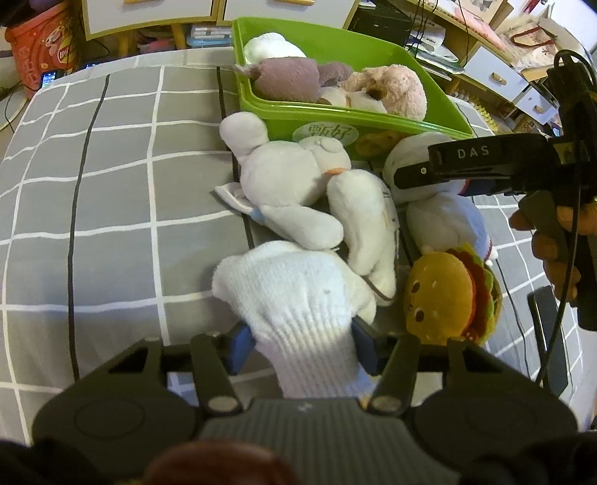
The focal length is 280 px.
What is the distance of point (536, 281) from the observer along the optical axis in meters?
0.295

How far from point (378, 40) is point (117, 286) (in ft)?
1.421

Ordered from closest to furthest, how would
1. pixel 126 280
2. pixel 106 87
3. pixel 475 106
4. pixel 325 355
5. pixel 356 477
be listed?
pixel 356 477 < pixel 325 355 < pixel 126 280 < pixel 106 87 < pixel 475 106

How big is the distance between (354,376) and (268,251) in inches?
3.16

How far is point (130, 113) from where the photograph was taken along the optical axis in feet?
0.694

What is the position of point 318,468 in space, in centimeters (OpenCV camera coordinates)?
(0.2, 3.9, 4.0)

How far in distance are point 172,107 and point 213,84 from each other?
6.2 centimetres

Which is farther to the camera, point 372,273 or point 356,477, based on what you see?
point 372,273

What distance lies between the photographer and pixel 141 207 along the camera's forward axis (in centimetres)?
18.2

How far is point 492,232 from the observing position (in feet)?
0.978

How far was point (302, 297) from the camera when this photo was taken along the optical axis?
0.133 metres

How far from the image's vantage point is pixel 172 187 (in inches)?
7.69

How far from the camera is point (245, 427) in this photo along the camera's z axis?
0.167 ft

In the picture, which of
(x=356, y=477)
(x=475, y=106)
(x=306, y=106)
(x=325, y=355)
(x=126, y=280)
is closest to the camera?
(x=356, y=477)

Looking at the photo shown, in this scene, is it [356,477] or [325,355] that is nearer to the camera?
[356,477]

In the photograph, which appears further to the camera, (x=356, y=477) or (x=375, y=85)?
(x=375, y=85)

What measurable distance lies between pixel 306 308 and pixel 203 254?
0.094 metres

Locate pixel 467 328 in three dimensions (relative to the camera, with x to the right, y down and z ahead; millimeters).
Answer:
(105, 46, 153)

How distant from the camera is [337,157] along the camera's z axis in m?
0.193

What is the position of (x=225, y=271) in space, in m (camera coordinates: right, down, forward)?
(-0.044, 0.008, 0.150)

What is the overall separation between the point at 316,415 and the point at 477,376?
1.84 inches

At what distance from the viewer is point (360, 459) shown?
0.042 metres

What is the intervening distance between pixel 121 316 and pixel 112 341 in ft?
0.058
